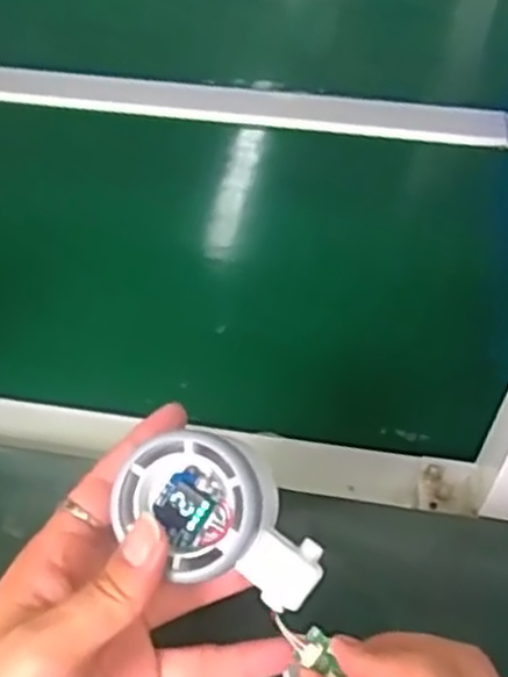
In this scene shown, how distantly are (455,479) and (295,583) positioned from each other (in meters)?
0.19

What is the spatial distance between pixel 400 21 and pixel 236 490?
35.47 inches

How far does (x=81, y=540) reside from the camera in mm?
337

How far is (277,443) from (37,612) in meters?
0.22

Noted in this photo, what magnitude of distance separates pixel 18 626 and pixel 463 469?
281 millimetres

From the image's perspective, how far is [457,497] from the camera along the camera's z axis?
0.48 metres

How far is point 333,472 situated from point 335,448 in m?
0.01

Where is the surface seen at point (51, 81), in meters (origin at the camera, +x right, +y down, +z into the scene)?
(-0.188, -0.237, 0.799)

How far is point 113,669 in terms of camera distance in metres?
0.34

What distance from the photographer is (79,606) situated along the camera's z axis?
30.0cm

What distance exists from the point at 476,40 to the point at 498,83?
57mm

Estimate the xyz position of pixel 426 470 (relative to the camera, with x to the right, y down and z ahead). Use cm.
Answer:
(9.6, 7.5, 49.3)

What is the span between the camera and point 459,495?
0.48 m

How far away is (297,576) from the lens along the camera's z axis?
1.082ft

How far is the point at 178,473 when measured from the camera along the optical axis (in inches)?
12.98

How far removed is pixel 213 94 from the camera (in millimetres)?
807

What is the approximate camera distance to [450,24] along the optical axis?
1058mm

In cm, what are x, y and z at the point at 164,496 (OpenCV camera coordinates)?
(-3.4, 6.0, 32.5)
